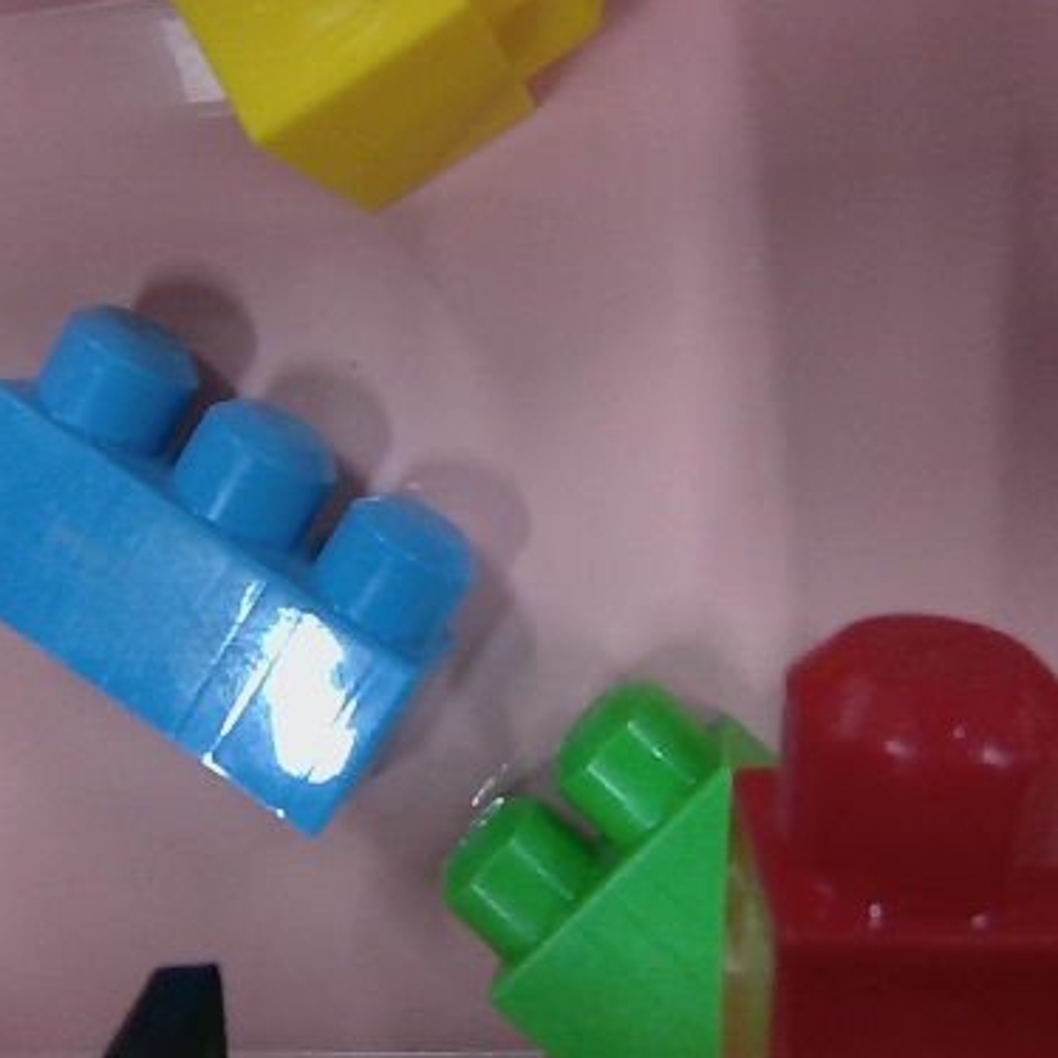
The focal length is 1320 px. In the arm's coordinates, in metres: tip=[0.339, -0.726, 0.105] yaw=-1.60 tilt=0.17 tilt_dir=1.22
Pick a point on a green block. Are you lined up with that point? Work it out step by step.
Green block: at (601, 926)
Going straight down, the gripper lands at: (656, 822)
Gap right in the image ≈ -0.009 m
Gap up in the image ≈ -0.019 m
Image right, in the arm's axes = (cos(yaw), sin(yaw)) = (cos(-1.60), sin(-1.60)) = (-0.029, -1.000)
Image up, in the arm's axes = (-sin(yaw), cos(yaw)) = (1.000, -0.029)
Move = gap right × image right + gap up × image up = -0.009 × (-0.029, -1.000) + (-0.019) × (1.000, -0.029) = (-0.019, 0.010) m
Target = tip + move = (0.339, -0.726) + (-0.019, 0.010) = (0.320, -0.716) m
Distance to move = √((-0.019)² + 0.010²) = 0.021 m
Lined up (within 0.02 m)? 0.021 ≥ 0.02, so no
